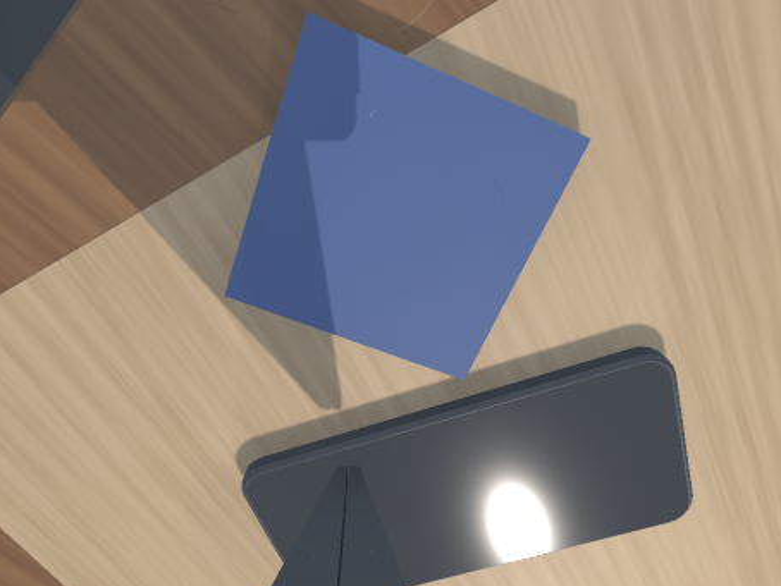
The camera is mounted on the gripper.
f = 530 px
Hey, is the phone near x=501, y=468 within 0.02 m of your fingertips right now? no
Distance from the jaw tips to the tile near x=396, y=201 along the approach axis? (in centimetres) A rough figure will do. Still 1 cm.
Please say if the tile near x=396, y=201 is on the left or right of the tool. That's right.
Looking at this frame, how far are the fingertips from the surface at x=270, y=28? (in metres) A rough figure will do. Something like 0.12 m.
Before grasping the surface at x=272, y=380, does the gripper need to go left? yes
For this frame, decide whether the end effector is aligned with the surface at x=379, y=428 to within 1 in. yes
